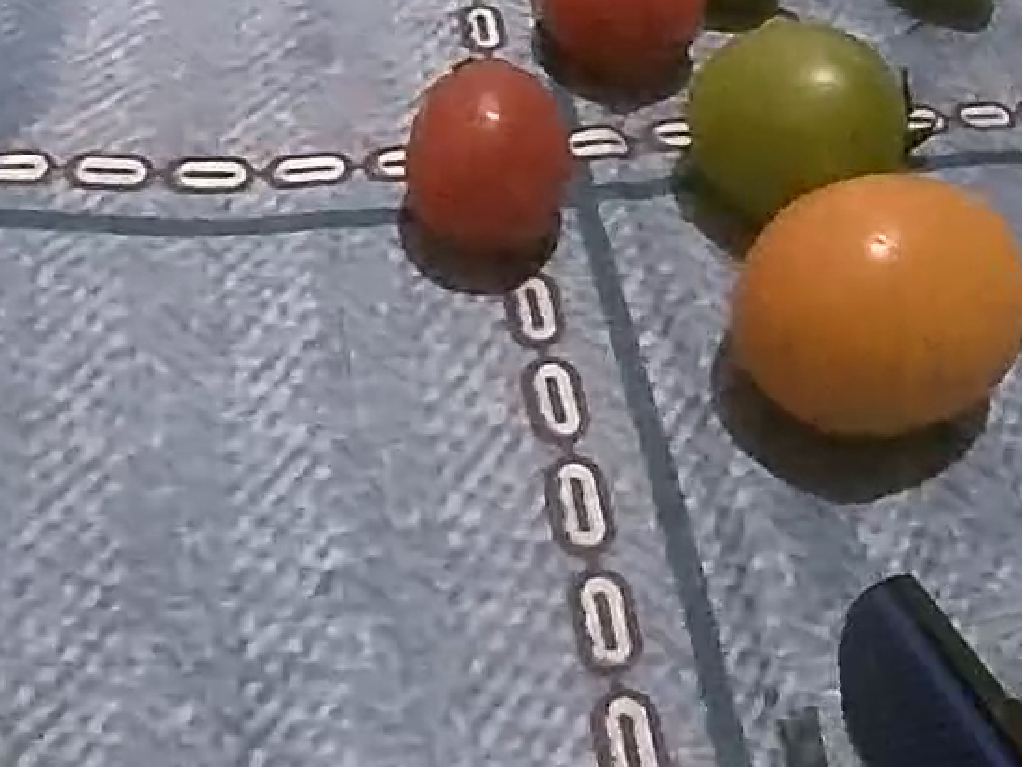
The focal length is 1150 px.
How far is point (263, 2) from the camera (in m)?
0.212
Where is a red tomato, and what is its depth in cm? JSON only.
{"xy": [488, 164], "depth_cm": 15.8}
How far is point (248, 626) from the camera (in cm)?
13.5
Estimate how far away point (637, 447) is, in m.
0.150
